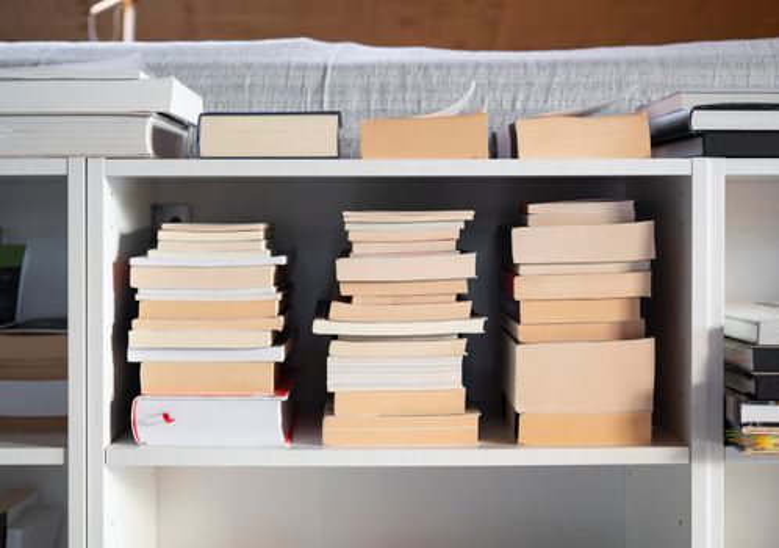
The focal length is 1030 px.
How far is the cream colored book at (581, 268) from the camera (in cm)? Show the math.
Opposite edges: (512, 270), (651, 266)
True size ≈ 17.8 cm
Size in the image = √((651 - 512)² + (270 - 266)²) = 139 px
Distance = focal length · true size / size in the image = 1030 · 17.8 / 139 = 131.9 cm
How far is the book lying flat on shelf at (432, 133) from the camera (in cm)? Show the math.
Opposite edges: (359, 140), (489, 135)
True size ≈ 16.3 cm
Size in the image = √((489 - 359)² + (140 - 135)²) = 130 px
Distance = focal length · true size / size in the image = 1030 · 16.3 / 130 = 129.1 cm
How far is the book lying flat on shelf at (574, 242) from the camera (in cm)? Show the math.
Opposite edges: (511, 248), (655, 240)
True size ≈ 18.4 cm
Size in the image = √((655 - 511)² + (248 - 240)²) = 144 px
Distance = focal length · true size / size in the image = 1030 · 18.4 / 144 = 131.6 cm
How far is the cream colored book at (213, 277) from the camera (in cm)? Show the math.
Opposite edges: (129, 276), (278, 276)
True size ≈ 18.9 cm
Size in the image = 278 - 129 = 149 px
Distance = focal length · true size / size in the image = 1030 · 18.9 / 149 = 130.7 cm
